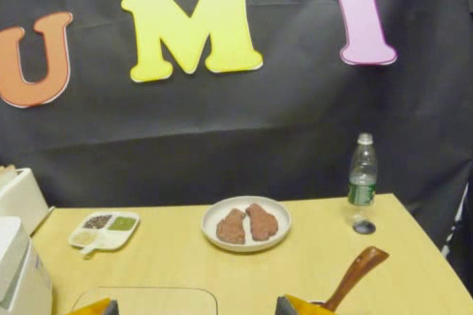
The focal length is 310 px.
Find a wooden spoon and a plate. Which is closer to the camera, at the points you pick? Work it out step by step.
Wooden spoon: pixel (372, 256), depth ≈ 28.4 cm
Plate: pixel (235, 203), depth ≈ 77.5 cm
Depths: 28.4 < 77.5
Answer: wooden spoon
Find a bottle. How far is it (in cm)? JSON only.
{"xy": [364, 166], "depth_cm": 57.3}
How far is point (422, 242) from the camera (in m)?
0.519
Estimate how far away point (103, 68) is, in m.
0.792
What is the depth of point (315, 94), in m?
0.760
